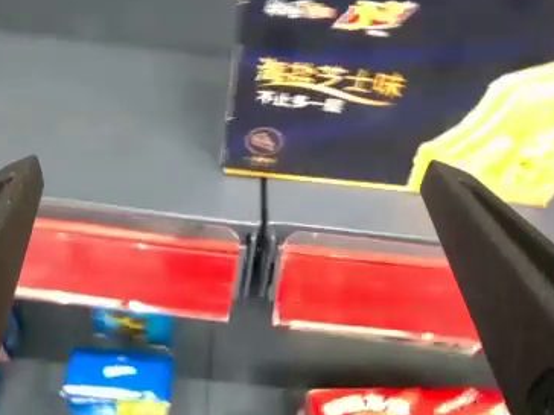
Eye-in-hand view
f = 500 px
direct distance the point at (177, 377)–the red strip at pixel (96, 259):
15.7 inches.
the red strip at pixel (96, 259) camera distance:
8.7 inches.
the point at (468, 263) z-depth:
4.4 inches.
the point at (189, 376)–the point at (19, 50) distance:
16.6 inches.
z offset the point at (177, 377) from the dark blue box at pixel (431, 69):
14.6 inches.
